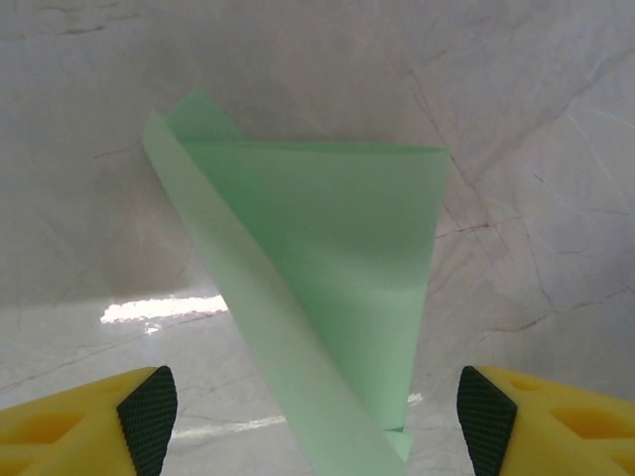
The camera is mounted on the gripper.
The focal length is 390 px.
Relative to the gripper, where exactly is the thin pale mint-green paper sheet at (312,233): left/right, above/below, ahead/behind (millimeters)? My fingers reach the thin pale mint-green paper sheet at (312,233) once I move 1 millimeter left, 25 millimeters up and 32 millimeters forward.
